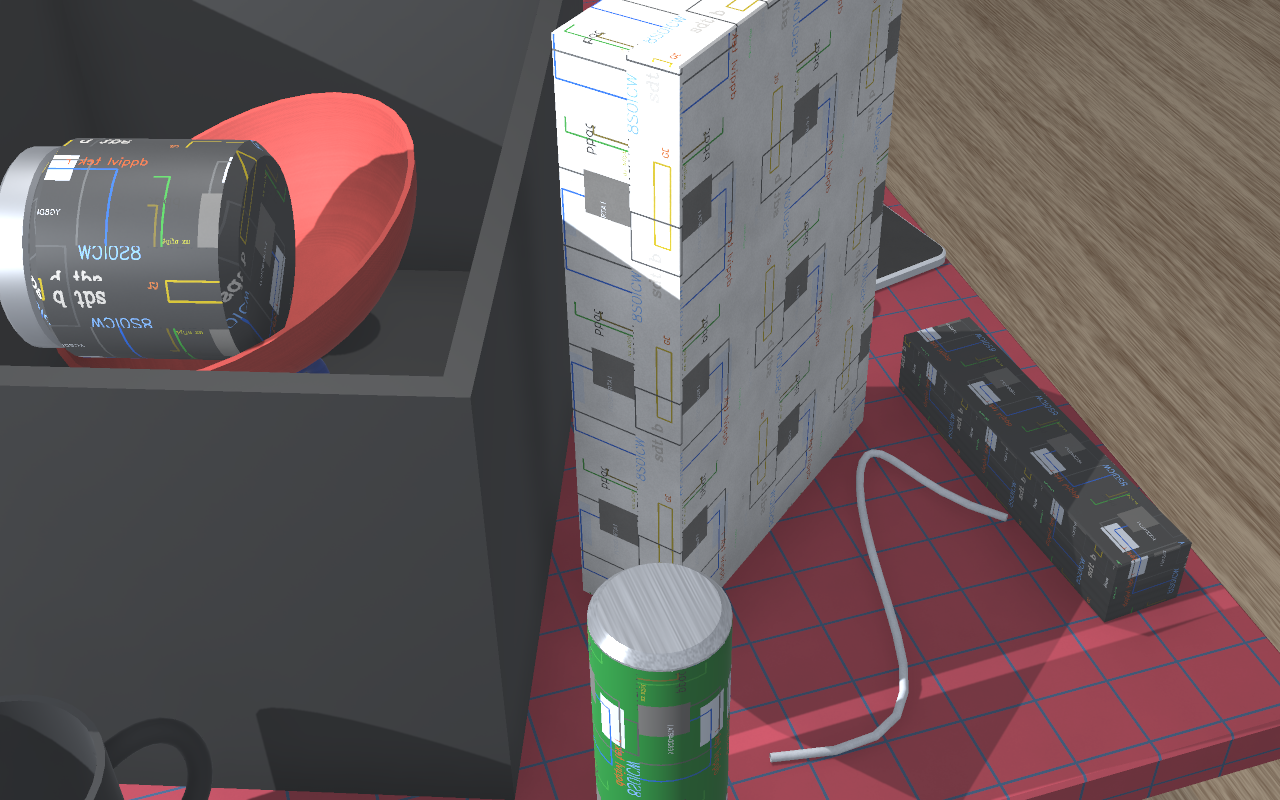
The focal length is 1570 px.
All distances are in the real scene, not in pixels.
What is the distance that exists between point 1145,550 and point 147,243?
0.457 metres

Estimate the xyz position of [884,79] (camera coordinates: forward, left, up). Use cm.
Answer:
(71.4, -11.1, 14.6)

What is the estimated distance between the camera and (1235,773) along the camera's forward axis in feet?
4.668

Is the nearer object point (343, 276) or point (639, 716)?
point (639, 716)

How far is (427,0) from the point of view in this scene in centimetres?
85.7

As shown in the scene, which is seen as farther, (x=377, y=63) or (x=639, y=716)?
(x=377, y=63)

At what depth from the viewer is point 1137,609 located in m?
0.742

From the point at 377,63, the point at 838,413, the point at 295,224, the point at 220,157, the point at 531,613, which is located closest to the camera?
the point at 220,157

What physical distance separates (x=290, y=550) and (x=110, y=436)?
7.7 cm

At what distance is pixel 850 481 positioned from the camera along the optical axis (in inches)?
32.21

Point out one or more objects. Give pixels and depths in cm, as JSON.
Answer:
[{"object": "box", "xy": [716, 261], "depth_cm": 63.0}]

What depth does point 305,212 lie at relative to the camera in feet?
2.468

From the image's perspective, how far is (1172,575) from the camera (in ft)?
2.416

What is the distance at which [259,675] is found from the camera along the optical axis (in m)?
0.625

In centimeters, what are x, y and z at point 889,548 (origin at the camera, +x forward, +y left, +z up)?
(77.9, -12.4, -7.4)

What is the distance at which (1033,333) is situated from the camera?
1.943 metres

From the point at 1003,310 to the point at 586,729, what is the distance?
1.399 m

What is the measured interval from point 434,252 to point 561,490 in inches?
8.57
